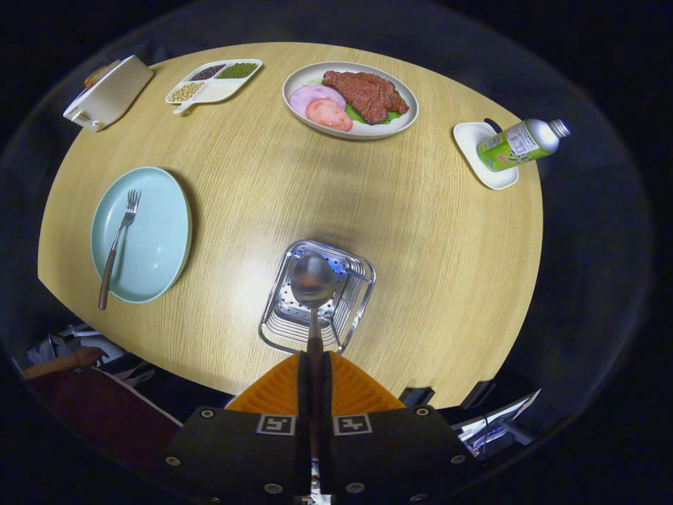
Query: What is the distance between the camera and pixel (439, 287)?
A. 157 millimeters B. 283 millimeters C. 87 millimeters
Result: B
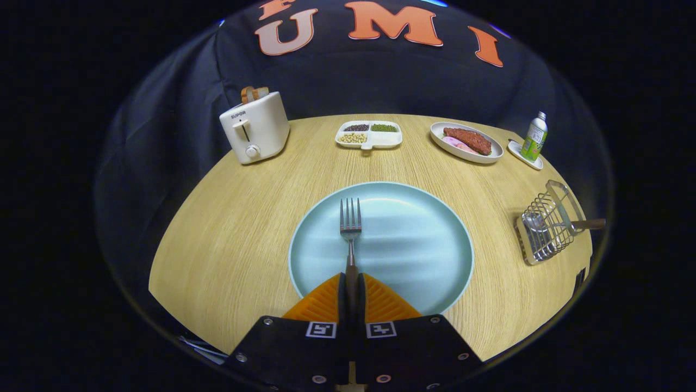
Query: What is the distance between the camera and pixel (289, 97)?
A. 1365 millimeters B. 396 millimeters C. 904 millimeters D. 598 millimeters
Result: D
